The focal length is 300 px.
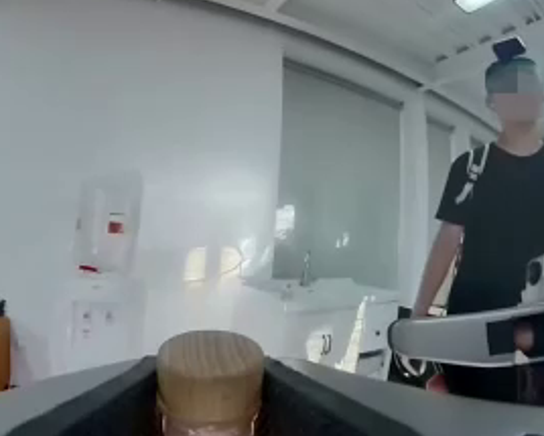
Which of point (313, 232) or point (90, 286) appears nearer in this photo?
point (90, 286)

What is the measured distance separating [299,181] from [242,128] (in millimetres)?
620

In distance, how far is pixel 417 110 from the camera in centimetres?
311.6

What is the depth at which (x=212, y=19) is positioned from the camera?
6.391ft

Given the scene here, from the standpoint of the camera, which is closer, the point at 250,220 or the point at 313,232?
the point at 250,220

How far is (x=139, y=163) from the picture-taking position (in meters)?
1.686

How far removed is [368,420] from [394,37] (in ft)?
10.258

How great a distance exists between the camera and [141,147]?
5.553 feet

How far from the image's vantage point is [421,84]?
3077 millimetres

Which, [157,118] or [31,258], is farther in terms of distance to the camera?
[157,118]

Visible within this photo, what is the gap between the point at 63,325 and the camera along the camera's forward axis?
1.443m

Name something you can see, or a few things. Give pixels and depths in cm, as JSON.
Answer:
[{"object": "round wooden lid", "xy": [212, 378], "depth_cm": 8.8}]

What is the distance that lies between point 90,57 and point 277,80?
4.357 ft

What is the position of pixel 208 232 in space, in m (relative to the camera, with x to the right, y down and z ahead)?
(-0.398, 0.091, 1.893)

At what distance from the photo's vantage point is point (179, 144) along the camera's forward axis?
5.955 ft

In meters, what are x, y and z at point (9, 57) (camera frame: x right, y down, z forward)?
(-1.527, -0.981, 1.275)

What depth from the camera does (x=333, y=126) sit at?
2.609m

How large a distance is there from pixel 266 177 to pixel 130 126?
0.964m
